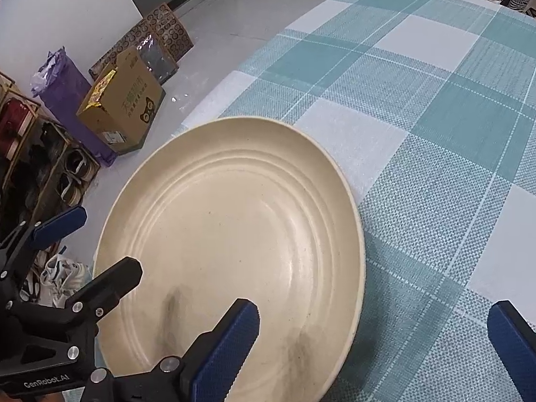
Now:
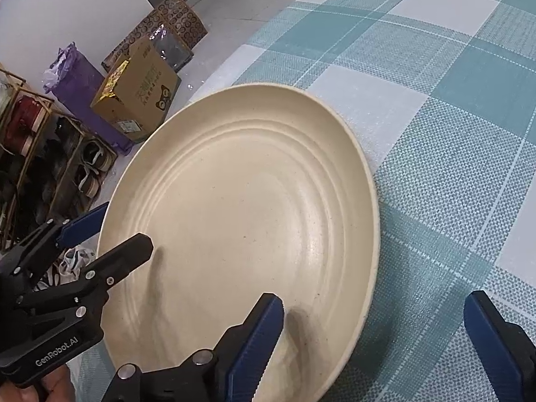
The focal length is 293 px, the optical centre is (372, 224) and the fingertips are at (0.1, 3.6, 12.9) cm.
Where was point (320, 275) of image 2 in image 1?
[311, 297]
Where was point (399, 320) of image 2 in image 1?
[382, 337]
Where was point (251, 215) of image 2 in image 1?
[246, 240]
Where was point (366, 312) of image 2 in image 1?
[355, 329]
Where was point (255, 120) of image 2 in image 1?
[246, 151]
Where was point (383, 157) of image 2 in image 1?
[367, 190]
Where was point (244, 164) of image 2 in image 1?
[238, 192]
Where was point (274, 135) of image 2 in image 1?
[264, 166]
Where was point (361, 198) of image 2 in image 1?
[347, 227]
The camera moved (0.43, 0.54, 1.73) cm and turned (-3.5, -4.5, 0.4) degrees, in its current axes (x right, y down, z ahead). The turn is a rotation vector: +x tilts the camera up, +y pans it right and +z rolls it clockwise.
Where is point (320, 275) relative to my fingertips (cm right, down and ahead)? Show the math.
In image 1: (311, 297)
Lens distortion: too large to triangulate
Estimated depth ≈ 12.7 cm
Right of the camera = (x − centre x) × depth / focal length = (320 − 372) × 12.7 / 293 = -2.3 cm
Down from the camera = (y − centre y) × depth / focal length = (275 − 224) × 12.7 / 293 = 2.2 cm
Offset = (right, down, depth) − fingertips = (-2.3, 2.2, 12.7) − (0.1, 3.6, 12.9) = (-2.4, -1.4, -0.2) cm
Between the fingers? maybe
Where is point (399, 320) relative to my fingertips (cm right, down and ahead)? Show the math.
In image 1: (382, 337)
Lens distortion: small
With the camera's turn undone = (382, 337) rotated by (3.5, 4.5, -0.4) degrees = (405, 317)
Parallax in x = 405 − 399 = 6 px, too small to triangulate
Estimated depth ≈ 12.5 cm
Right of the camera ≈ 1.2 cm
Down from the camera ≈ 4.3 cm
Offset = (right, down, depth) − fingertips = (1.2, 4.3, 12.5) − (0.1, 3.6, 12.9) = (1.1, 0.7, -0.4) cm
Between the fingers? yes
